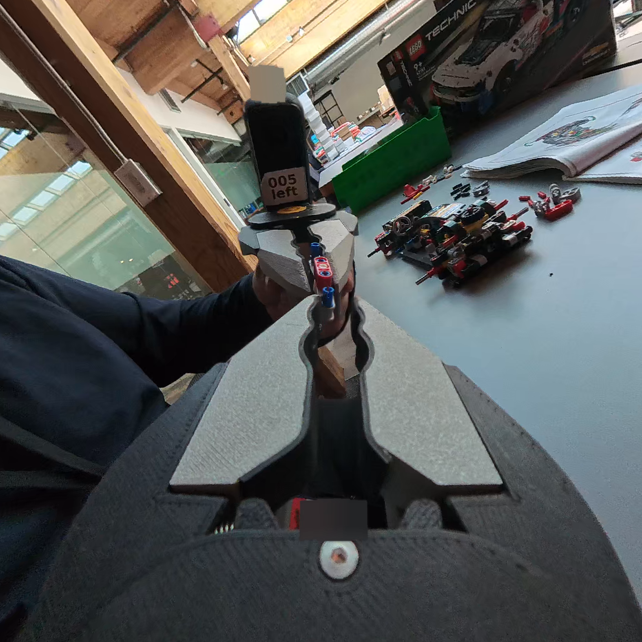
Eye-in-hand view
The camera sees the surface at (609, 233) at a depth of 25.2 centimeters.
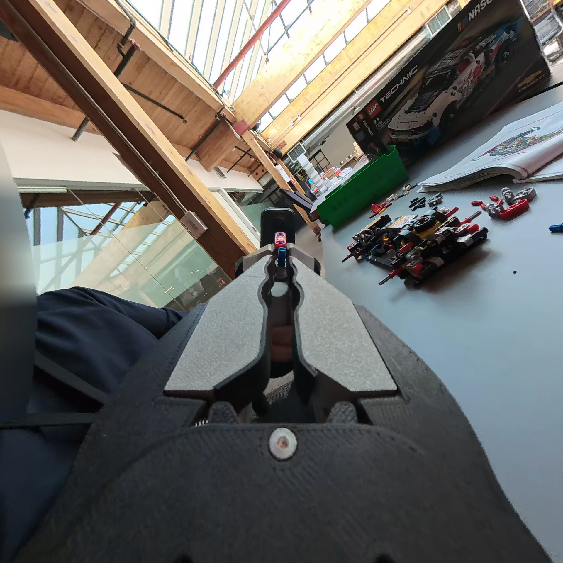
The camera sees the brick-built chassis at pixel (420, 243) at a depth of 25.5 centimeters.
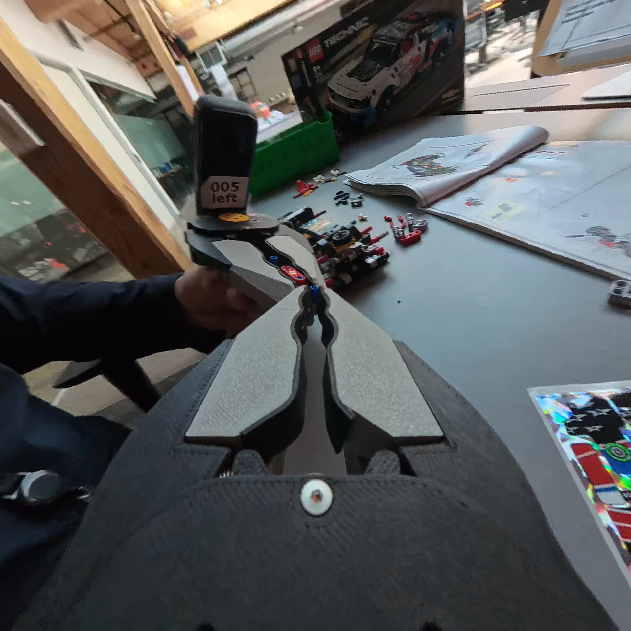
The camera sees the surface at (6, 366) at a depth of 28.0 centimeters.
